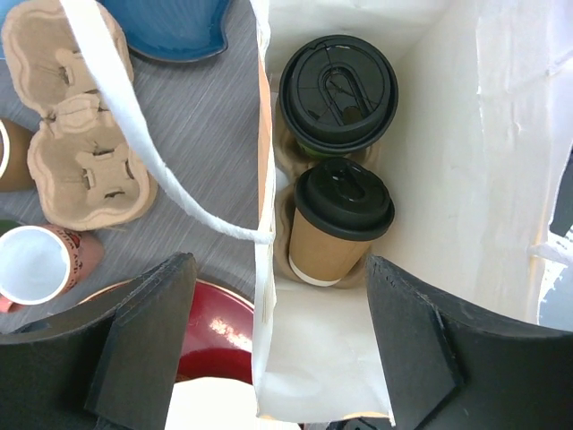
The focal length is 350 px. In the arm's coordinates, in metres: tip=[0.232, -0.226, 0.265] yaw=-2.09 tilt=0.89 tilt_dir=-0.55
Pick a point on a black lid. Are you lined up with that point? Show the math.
Black lid: at (343, 199)
Going straight down, the gripper lands at: (275, 235)
Error right in the picture ≈ 0.055 m
Error up in the picture ≈ 0.033 m
Picture right, in the arm's axes = (cos(yaw), sin(yaw)) = (cos(-2.09), sin(-2.09)) = (-0.496, -0.868)
Picture up, in the arm's axes = (-sin(yaw), cos(yaw)) = (0.868, -0.496)
Move = error right · picture right + error up · picture up = 0.055 · (-0.496, -0.868) + 0.033 · (0.868, -0.496) = (0.001, -0.064) m
New position = tip + move = (0.232, -0.226) + (0.001, -0.064) = (0.233, -0.290) m
Distance to move = √(0.001² + (-0.064)²) = 0.064 m
Lined up (within 0.02 m)? 0.064 ≥ 0.02, so no
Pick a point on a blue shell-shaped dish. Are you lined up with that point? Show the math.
Blue shell-shaped dish: at (166, 30)
Going straight down, the gripper lands at: (275, 235)
Error right in the picture ≈ -0.113 m
Error up in the picture ≈ 0.215 m
Picture right, in the arm's axes = (cos(yaw), sin(yaw)) = (cos(-2.09), sin(-2.09)) = (-0.496, -0.868)
Picture up, in the arm's axes = (-sin(yaw), cos(yaw)) = (0.868, -0.496)
Move = error right · picture right + error up · picture up = -0.113 · (-0.496, -0.868) + 0.215 · (0.868, -0.496) = (0.243, -0.009) m
New position = tip + move = (0.232, -0.226) + (0.243, -0.009) = (0.475, -0.235) m
Distance to move = √(0.243² + (-0.009)²) = 0.243 m
Lined up (within 0.02 m)? 0.243 ≥ 0.02, so no
